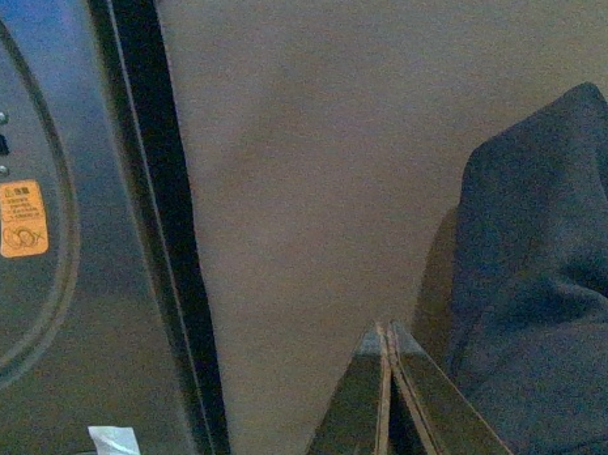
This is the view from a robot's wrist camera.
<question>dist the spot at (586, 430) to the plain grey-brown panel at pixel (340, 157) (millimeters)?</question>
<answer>241 mm</answer>
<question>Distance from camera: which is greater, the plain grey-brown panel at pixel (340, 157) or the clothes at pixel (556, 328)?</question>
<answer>the plain grey-brown panel</answer>
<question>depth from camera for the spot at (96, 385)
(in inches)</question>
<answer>18.6 in</answer>
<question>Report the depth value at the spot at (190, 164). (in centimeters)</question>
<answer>38.2 cm</answer>
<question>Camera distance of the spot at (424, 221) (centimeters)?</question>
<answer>38.6 cm</answer>
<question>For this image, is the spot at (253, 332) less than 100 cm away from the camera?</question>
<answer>yes</answer>
